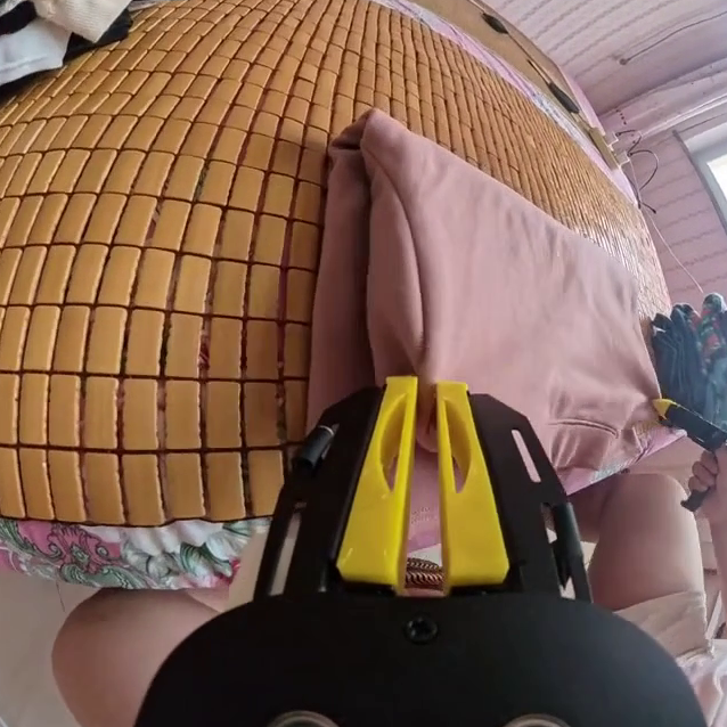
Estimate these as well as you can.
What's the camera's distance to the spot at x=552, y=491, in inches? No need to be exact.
The spot at x=552, y=491 sits about 3 in away.
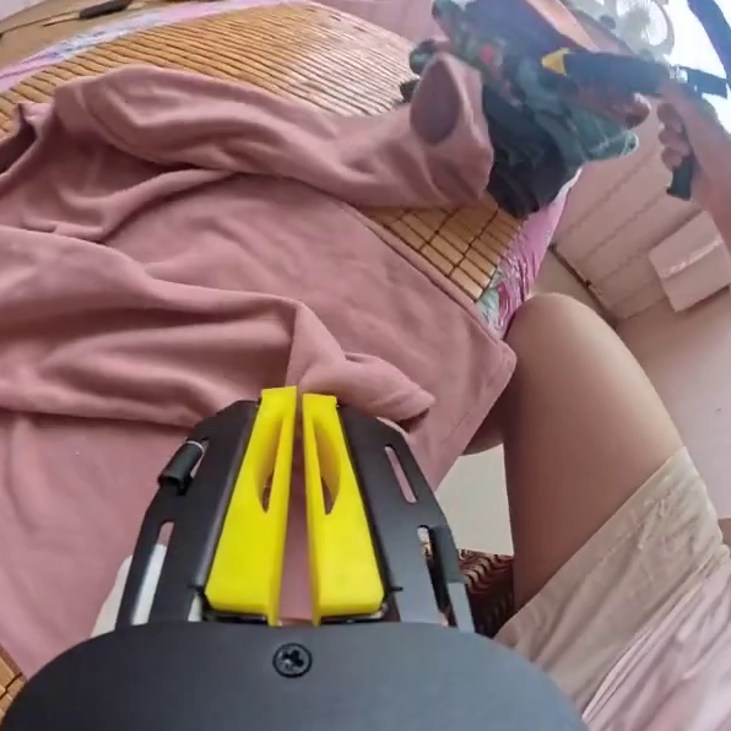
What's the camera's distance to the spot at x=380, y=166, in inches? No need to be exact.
The spot at x=380, y=166 sits about 13 in away.
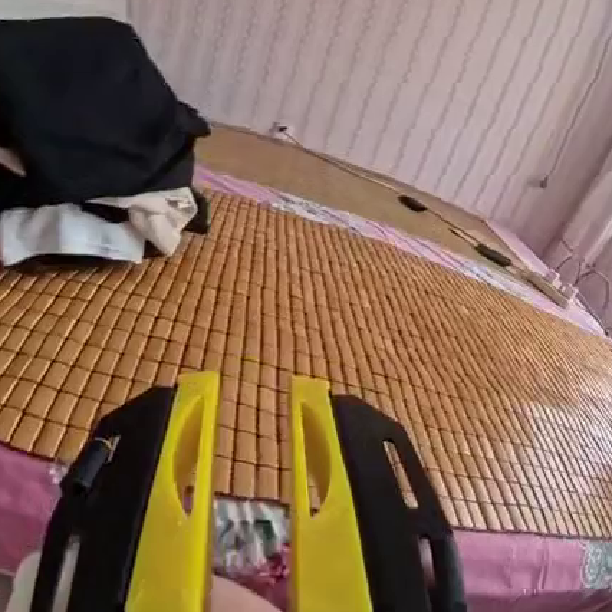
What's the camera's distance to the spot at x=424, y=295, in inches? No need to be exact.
The spot at x=424, y=295 sits about 34 in away.
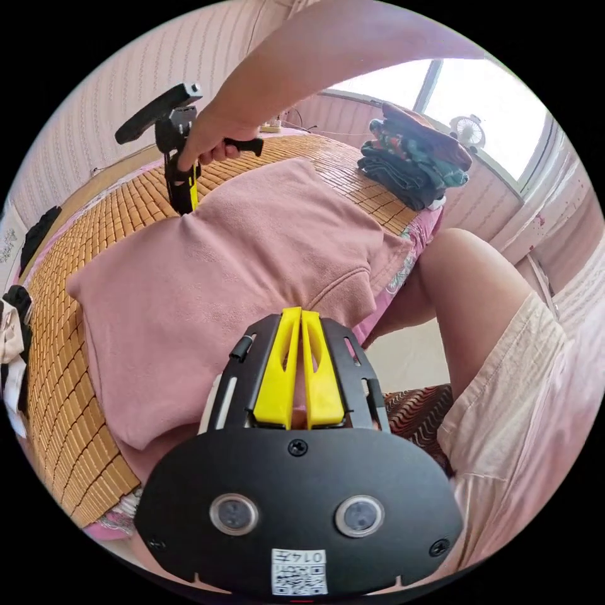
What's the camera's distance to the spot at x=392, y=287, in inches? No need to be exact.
The spot at x=392, y=287 sits about 11 in away.
